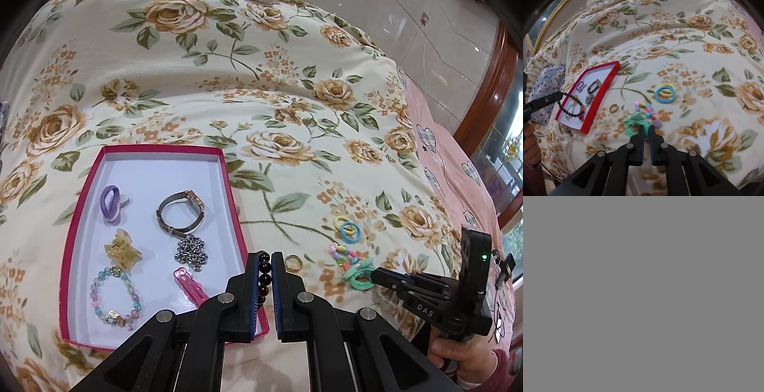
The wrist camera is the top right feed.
Input: Which is nearer to us in this shot, the floral blanket at (696, 67) or the red box at (601, 90)?
Output: The floral blanket.
Input: How far are the red box at (601, 90) and the floral blanket at (696, 67) from each other? Don't use digits.
Output: Twenty-seven centimetres.
Input: How far is the point at (580, 113) from where the picture was taken? Don't use digits.
Output: Twenty-two centimetres.
Input: Estimate how far from the lens the point at (653, 139) is. Don't use digits.
Output: Nine centimetres.
Input: what is distance of the point at (637, 53) to the camera
Don't use digits.
Output: Thirty-five centimetres.
Input: Taking depth into account, what's the distance between the point at (710, 66) and the point at (616, 59)? Don't use digits.
Output: Thirty-nine centimetres.
